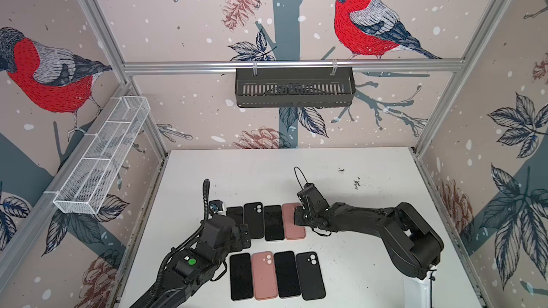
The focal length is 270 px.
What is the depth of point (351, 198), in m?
1.071
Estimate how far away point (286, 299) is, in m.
0.823
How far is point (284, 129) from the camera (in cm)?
122.0
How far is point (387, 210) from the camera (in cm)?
58.9
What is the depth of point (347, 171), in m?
1.180
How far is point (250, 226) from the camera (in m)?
0.987
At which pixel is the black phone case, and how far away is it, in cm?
(310, 278), 86.3 cm
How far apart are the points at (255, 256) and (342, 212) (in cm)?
37.0
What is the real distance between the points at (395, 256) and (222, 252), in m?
0.384
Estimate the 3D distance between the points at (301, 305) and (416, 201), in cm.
61.2
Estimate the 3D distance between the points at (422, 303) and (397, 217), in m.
0.196
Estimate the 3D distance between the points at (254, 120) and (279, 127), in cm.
12.3
